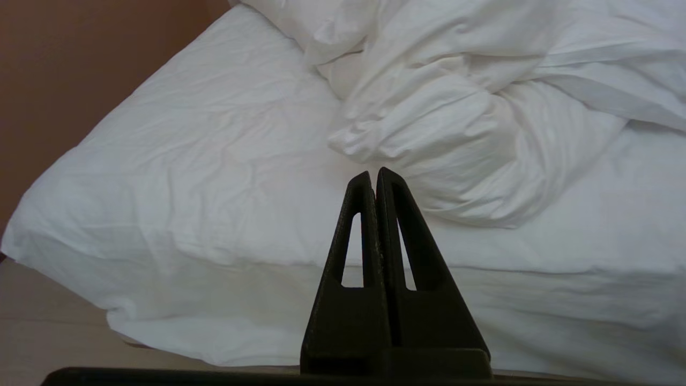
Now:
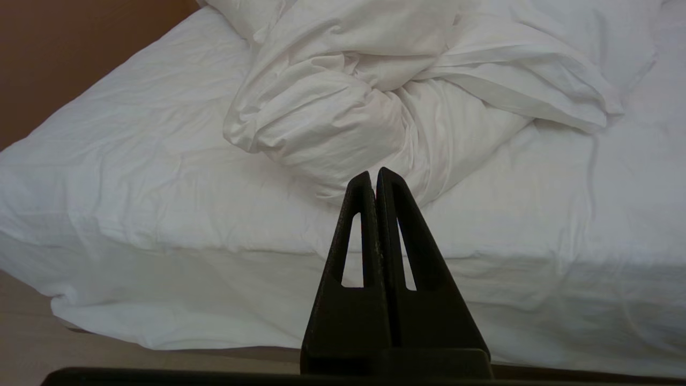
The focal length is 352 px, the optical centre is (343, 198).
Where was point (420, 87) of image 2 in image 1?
[522, 89]
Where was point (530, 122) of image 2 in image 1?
[626, 124]
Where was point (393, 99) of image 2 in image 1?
[506, 104]
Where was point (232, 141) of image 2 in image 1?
[346, 152]
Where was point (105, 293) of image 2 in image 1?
[169, 308]
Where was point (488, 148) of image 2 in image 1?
[595, 154]
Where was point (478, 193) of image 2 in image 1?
[587, 203]
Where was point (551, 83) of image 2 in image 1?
[662, 83]
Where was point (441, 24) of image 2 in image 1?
[550, 21]
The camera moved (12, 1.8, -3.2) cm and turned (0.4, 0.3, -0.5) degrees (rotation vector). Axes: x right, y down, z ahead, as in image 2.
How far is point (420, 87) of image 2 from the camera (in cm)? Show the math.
Same point in image 1: (522, 89)
Lens distortion: small
Without the rotation = (522, 89) rotated by (-0.4, -0.3, 0.5) degrees = (520, 94)
Parallax in x = 520 - 420 = 100 px
Pixels from centre = 520 - 343 = 177 px
Depth = (focal length · move right - pixels from centre · move ahead) / parallax = (352 · 12 - 177 · (-3.2)) / 100 = (4224 - (-566.4)) / 100 = 4790.4 / 100 = 47.9 cm
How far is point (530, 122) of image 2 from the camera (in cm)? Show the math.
Same point in image 1: (626, 124)
Lens distortion: small
Without the rotation = (626, 124) rotated by (-0.4, -0.3, 0.5) degrees = (623, 129)
Parallax in x = 623 - 530 = 93 px
Pixels from centre = 623 - 343 = 280 px
Depth = (focal length · move right - pixels from centre · move ahead) / parallax = (352 · 12 - 280 · (-3.2)) / 93 = (4224 - (-896)) / 93 = 5120 / 93 = 55.1 cm
